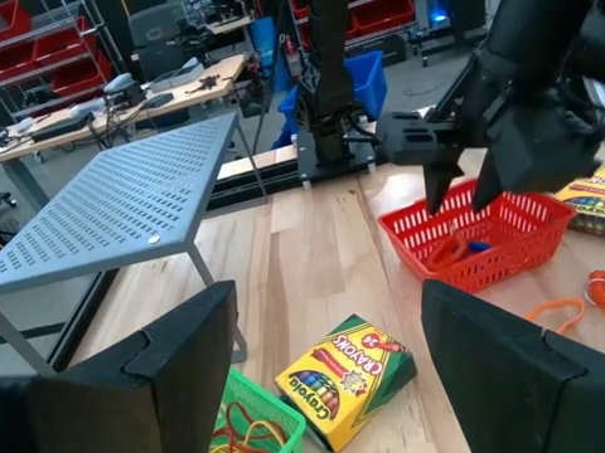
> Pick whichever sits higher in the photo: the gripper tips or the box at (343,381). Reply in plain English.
In the photo, the gripper tips appear higher than the box at (343,381).
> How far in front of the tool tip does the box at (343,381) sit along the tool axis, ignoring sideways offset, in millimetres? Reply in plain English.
The along-axis distance from the fingertips to the box at (343,381) works out to 172 millimetres.
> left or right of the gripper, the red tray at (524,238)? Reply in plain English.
To grasp the red tray at (524,238), the jaws have to slide right.
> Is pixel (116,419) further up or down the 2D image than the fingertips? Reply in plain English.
In the 2D image, pixel (116,419) appears further down.
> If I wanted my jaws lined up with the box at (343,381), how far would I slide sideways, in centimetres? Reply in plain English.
To line the gripper up with the box at (343,381), it needs to move 2.9 centimetres right.
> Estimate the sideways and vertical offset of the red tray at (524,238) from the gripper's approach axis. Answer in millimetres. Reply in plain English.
The alignment correction needed for the red tray at (524,238) in the gripper's frame is 195 millimetres right and 75 millimetres down.
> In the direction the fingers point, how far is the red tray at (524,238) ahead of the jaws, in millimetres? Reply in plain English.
In the gripper's forward direction, the gap from the tips to the red tray at (524,238) measures 243 millimetres.
